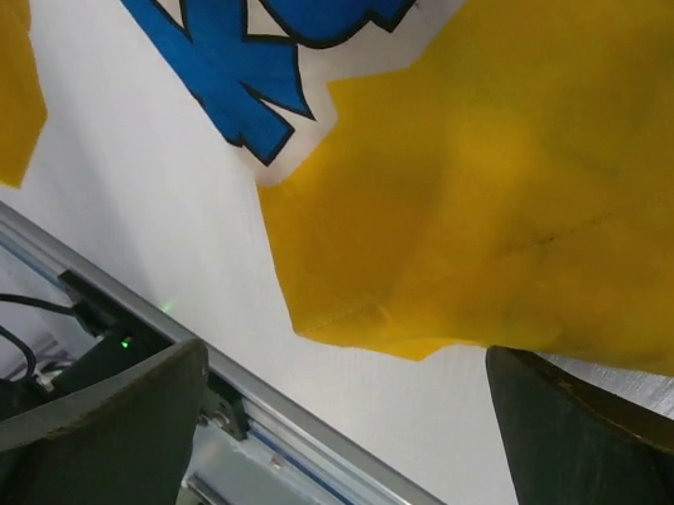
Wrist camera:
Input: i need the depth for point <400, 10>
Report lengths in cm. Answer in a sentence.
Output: From the viewpoint of this photo, point <400, 10> is 9.7 cm away.
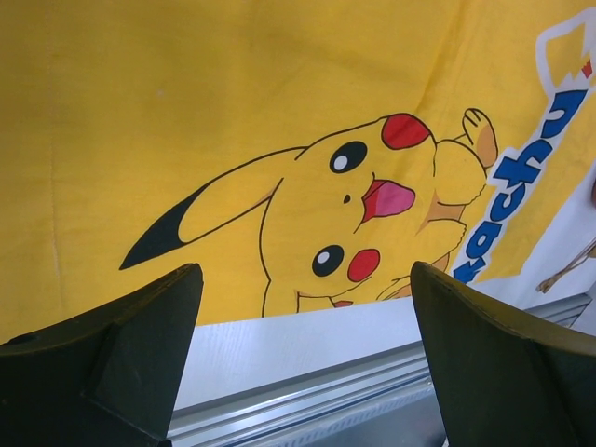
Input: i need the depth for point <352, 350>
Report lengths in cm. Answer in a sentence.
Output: From the viewpoint of this photo, point <352, 350> is 40.9 cm away.
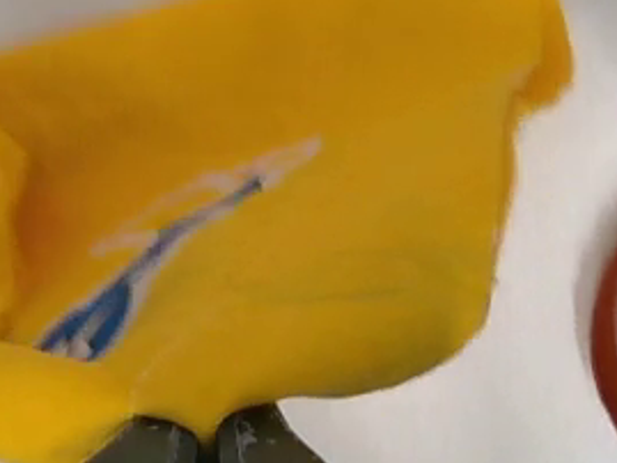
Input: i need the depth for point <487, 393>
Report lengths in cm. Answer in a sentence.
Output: From the viewpoint of this photo, point <487, 393> is 42.4 cm away.
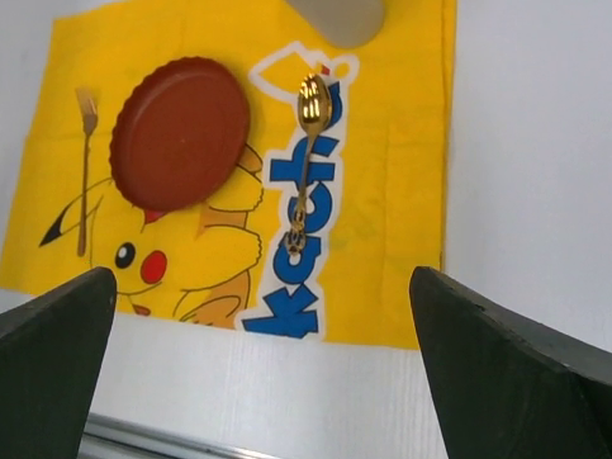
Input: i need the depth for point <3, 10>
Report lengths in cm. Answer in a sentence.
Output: From the viewpoint of this photo, point <3, 10> is 75.1 cm away.
